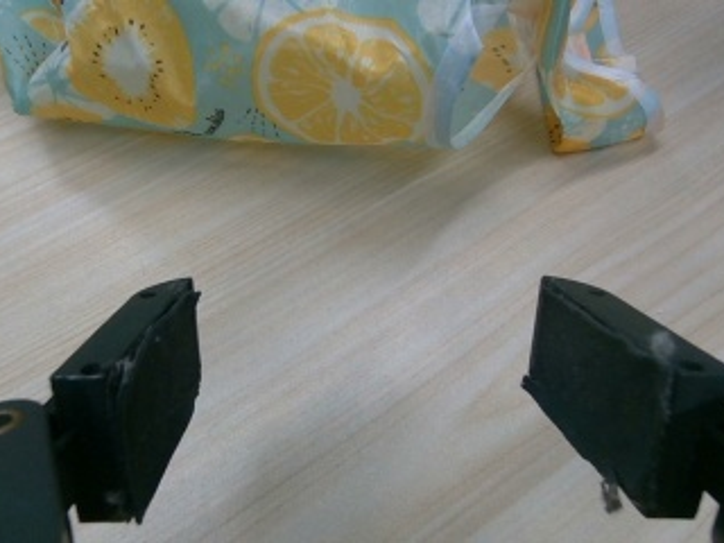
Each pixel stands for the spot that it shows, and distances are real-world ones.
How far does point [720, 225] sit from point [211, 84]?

Estimated: 17.1 centimeters.

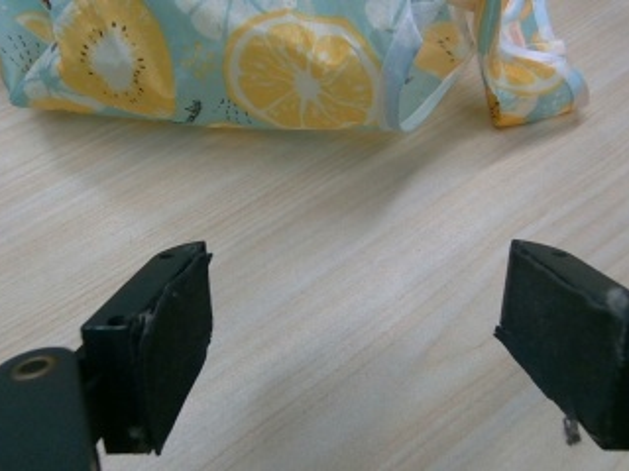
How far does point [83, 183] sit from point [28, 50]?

Estimated: 6.1 centimeters.

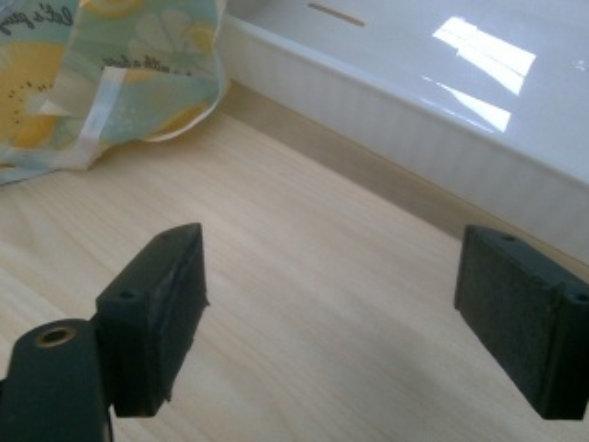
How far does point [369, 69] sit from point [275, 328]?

Estimated: 13.0 centimeters.

